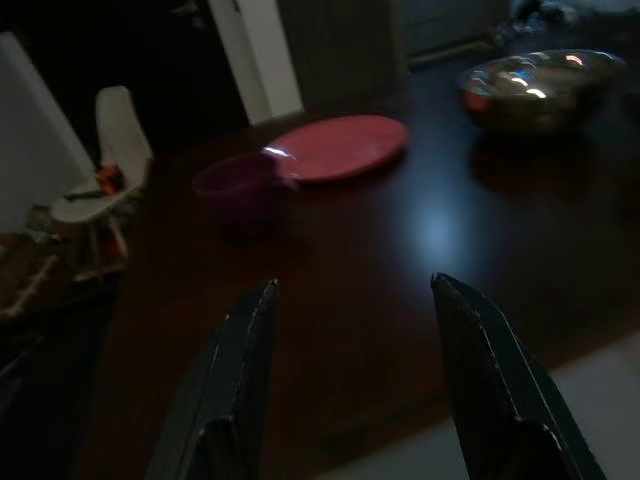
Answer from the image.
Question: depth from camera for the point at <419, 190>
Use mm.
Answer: It's roughly 443 millimetres from the lens.

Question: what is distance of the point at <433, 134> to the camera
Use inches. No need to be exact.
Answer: Roughly 22 inches.

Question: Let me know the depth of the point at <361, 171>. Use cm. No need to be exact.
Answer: Its depth is about 51 centimetres.

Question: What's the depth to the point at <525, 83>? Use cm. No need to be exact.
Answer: Roughly 50 centimetres from the viewpoint.

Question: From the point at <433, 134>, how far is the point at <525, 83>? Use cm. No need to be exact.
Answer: I'd say 12 centimetres.

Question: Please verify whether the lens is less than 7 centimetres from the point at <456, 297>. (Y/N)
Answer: N

